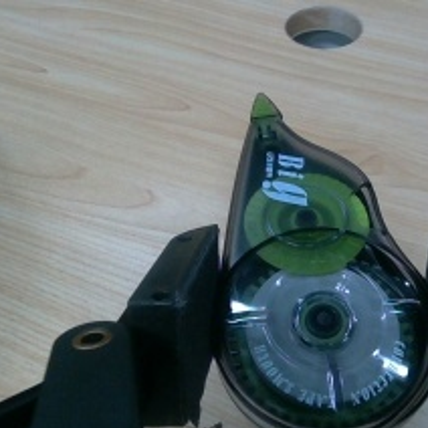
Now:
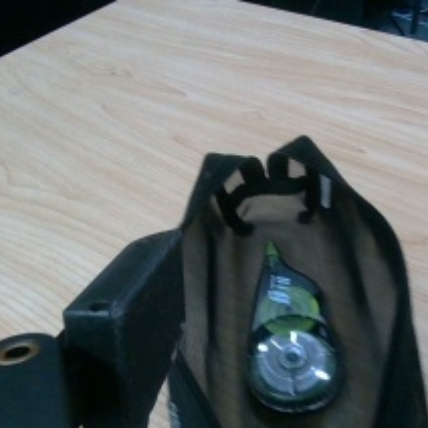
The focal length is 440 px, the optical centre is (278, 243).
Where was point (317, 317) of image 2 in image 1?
moved
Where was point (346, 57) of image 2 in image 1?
out of view
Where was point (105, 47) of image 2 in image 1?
out of view
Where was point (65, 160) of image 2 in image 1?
out of view
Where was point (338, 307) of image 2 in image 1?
moved
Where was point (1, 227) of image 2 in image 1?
out of view
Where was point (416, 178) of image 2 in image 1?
[98, 97]
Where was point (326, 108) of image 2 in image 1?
[19, 21]
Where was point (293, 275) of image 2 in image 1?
moved
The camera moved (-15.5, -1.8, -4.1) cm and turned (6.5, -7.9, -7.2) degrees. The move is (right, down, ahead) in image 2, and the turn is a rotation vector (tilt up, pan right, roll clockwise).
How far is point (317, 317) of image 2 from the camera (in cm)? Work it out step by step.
Match in image 1: it moved, so can't triangulate
Depth by eye ≈ 22.3 cm
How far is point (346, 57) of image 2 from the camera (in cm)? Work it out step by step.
Match in image 1: out of view, so can't triangulate
Depth by eye ≈ 42.7 cm
